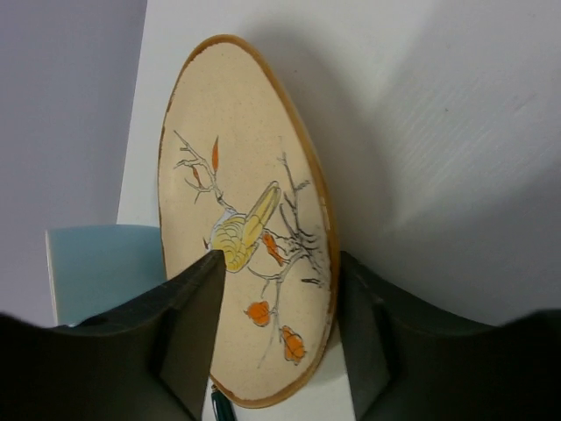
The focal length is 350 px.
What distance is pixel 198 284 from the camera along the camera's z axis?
101mm

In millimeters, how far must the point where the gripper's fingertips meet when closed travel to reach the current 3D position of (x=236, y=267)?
67

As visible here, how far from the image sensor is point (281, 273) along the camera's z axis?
0.562ft

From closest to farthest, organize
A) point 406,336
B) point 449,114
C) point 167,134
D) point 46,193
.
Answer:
point 406,336 → point 449,114 → point 167,134 → point 46,193

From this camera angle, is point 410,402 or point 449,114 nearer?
point 410,402

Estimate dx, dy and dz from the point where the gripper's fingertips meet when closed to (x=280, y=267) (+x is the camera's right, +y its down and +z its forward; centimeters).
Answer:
(0.1, 0.8, 2.3)

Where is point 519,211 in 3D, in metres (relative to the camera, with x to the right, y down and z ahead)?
(0.067, 0.001, 0.095)

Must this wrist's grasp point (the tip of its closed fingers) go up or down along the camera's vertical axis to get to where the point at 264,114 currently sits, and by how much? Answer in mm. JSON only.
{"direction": "up", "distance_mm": 66}

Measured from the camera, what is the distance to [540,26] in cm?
8.9

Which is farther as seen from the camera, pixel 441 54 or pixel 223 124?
pixel 223 124

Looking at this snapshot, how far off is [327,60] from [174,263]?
0.187 m

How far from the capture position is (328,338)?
5.26 inches

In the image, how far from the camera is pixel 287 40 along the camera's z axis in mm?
172

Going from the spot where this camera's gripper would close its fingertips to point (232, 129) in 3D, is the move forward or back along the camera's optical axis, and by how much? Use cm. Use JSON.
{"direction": "forward", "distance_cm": 4.7}

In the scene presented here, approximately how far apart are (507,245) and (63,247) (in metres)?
0.282

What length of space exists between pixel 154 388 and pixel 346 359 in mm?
67

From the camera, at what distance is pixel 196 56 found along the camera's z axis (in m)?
0.195

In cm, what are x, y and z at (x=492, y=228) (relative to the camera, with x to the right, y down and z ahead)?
(6.3, 0.6, 10.1)

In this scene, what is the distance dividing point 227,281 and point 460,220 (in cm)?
14.9

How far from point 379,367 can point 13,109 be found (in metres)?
0.496

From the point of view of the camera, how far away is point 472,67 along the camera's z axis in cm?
10.3

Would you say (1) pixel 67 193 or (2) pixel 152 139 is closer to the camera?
(2) pixel 152 139

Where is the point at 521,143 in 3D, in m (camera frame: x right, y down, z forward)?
(0.067, -0.018, 0.094)

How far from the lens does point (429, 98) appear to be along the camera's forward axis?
11.4 centimetres

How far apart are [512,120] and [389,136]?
0.041 metres

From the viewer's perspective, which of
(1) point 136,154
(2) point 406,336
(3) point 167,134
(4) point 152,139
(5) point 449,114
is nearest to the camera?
(2) point 406,336

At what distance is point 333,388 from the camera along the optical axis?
16.3 cm
